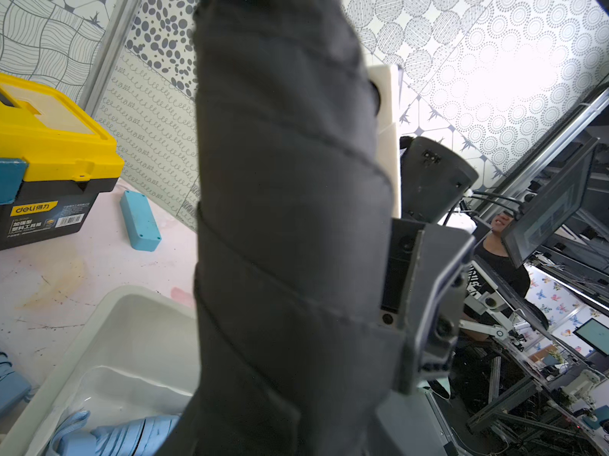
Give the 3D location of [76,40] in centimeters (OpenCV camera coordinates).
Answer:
(-51.6, -39.7, 51.4)

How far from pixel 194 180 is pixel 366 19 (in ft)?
1.87

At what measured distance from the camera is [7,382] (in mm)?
218

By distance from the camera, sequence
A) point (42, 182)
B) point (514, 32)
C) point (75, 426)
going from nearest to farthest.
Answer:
point (75, 426)
point (42, 182)
point (514, 32)

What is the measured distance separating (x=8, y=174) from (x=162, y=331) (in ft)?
0.77

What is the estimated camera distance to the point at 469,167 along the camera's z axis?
200 millimetres

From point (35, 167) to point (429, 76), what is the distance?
762 millimetres

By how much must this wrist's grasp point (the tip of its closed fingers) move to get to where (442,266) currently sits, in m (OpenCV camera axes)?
(0.062, -0.035, 0.009)

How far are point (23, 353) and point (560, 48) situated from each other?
108.5 cm

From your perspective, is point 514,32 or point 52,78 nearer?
point 52,78

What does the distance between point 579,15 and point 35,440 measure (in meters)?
1.04

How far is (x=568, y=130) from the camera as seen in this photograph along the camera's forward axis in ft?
2.22

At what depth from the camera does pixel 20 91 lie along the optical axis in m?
0.30

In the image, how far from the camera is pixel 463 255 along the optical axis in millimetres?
118

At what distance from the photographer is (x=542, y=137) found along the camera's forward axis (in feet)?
2.28

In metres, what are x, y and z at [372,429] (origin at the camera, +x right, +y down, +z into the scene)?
(0.016, 0.045, 0.064)

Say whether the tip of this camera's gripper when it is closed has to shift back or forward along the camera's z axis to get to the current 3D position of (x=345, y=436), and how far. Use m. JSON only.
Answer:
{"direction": "back", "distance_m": 0.048}

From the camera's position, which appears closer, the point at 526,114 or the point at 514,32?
the point at 514,32

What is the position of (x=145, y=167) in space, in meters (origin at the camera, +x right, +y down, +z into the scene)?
(-0.468, -0.168, 0.699)

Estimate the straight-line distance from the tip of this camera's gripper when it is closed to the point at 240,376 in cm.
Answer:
5.6

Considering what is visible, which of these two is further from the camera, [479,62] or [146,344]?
[479,62]

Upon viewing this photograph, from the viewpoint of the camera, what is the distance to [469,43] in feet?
2.02

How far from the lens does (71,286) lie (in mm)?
347

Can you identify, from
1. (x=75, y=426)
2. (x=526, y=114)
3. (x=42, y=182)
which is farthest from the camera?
(x=526, y=114)

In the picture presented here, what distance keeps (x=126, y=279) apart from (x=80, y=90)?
530 mm

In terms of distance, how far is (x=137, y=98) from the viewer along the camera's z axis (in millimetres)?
643

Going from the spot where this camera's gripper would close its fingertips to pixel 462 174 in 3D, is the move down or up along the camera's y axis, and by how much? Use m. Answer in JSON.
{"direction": "up", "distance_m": 0.085}
